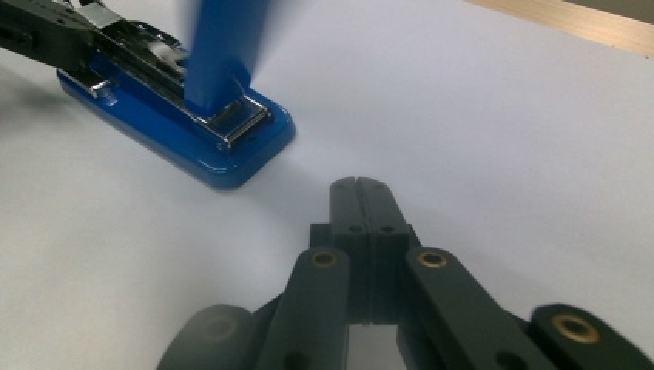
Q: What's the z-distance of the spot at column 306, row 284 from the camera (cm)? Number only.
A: 6.1
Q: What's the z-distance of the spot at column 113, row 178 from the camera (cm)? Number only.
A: 14.5
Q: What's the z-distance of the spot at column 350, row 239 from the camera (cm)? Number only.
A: 7.3
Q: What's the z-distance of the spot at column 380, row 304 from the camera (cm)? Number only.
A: 7.4
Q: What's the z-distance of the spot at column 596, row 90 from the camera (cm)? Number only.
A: 18.3
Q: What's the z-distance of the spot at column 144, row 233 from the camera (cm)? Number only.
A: 12.9
